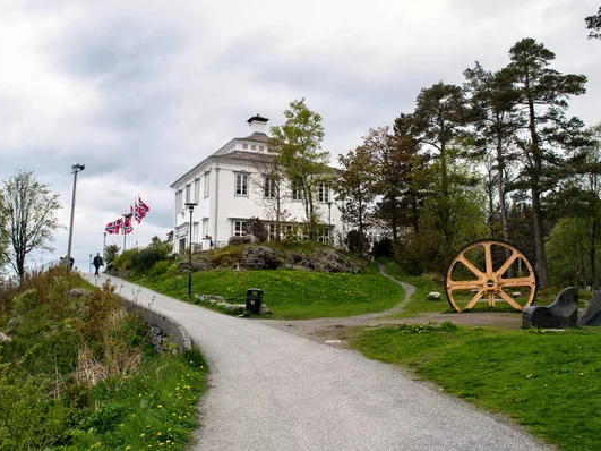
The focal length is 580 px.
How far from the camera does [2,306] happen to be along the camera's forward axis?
25017 millimetres

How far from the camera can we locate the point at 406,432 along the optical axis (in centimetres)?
712

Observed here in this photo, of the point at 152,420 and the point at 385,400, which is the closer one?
the point at 152,420

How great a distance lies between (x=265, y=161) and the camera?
44157 millimetres

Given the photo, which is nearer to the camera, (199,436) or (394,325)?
(199,436)

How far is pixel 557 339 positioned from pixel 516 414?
16.0 feet

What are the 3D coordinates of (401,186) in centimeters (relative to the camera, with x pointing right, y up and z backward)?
(833, 323, -4744)

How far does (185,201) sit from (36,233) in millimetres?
14611

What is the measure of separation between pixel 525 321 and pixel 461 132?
100 feet

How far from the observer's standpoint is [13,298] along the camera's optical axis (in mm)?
24038

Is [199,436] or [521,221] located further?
[521,221]

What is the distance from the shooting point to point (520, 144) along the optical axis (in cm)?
3448

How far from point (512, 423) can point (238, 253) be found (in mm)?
29874

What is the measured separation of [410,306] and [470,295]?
607cm

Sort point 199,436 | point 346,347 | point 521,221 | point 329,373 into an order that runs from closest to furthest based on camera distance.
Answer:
point 199,436 → point 329,373 → point 346,347 → point 521,221

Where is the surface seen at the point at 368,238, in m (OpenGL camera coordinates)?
(5.79, -1.11, -48.94)

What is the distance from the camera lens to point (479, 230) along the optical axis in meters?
41.9

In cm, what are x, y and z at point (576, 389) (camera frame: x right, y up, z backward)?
(404, -239, -836)

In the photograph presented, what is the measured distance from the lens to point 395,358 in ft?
40.8

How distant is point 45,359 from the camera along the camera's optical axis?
56.2ft

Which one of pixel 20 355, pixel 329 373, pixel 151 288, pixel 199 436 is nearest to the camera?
pixel 199 436

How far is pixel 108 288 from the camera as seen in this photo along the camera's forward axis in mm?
15518

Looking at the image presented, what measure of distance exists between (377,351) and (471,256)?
79.3 feet
